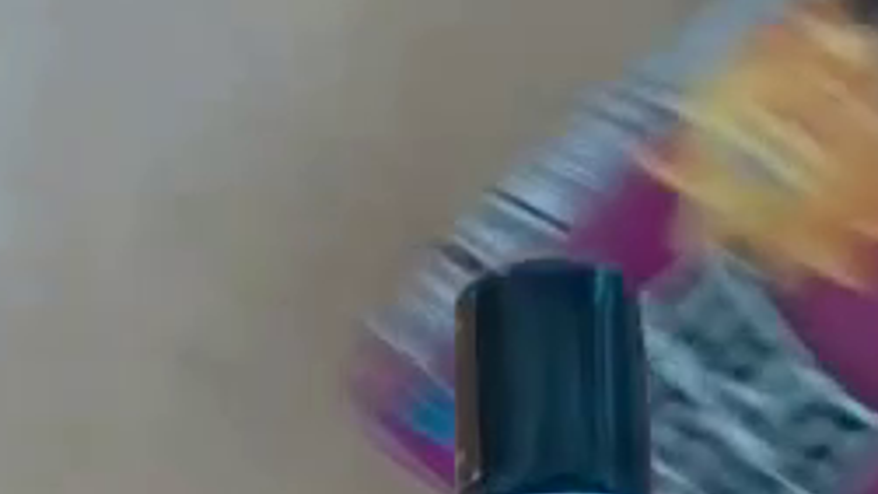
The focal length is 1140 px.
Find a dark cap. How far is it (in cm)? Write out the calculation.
Pixel: (550, 369)
Edges: (546, 260), (555, 491)
Size in pixels = sqrt((555 - 546)**2 + (491 - 260)**2) = 231 px
Actual size ~ 2.3 cm
Distance from the camera = focal length * actual size / size in pixels = 1140 * 2.3 / 231 = 11.4 cm
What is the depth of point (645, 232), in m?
0.14
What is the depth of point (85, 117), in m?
0.17
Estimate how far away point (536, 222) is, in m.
0.15
